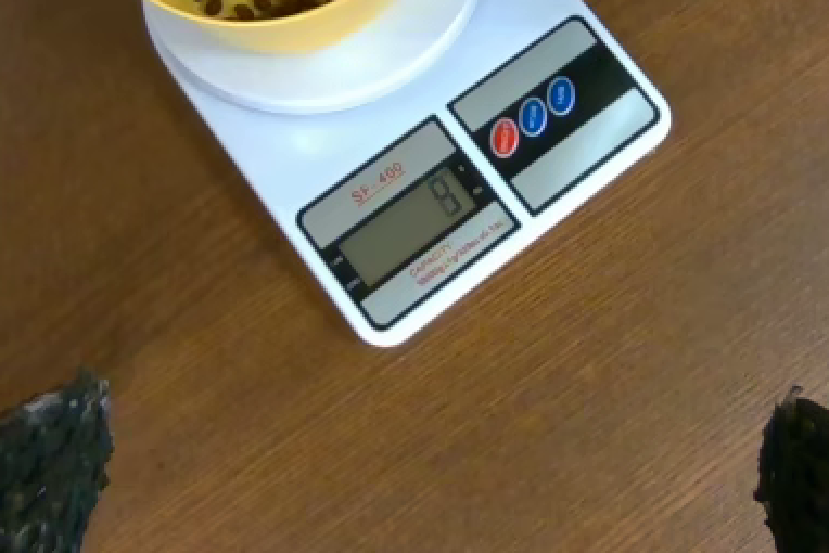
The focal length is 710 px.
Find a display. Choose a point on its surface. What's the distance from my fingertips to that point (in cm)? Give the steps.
Where the fingertips would meet: pixel (439, 430), depth ~ 9.5 cm
Display: pixel (432, 204), depth ~ 27.2 cm
Forward = object depth - fingertip depth = 27.2 - 9.5 = 17.7 cm
Right of the fingertips ~ -0.4 cm
Down from the fingertips ~ -2.5 cm
Distance = sqrt(forward**2 + right**2 + down**2) = sqrt(17.7**2 + (-0.4)**2 + (-2.5)**2) = 17.9 cm
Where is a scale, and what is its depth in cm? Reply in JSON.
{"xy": [413, 168], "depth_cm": 27.4}
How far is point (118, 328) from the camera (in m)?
0.280
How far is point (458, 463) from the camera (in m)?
0.262
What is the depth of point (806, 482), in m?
0.088
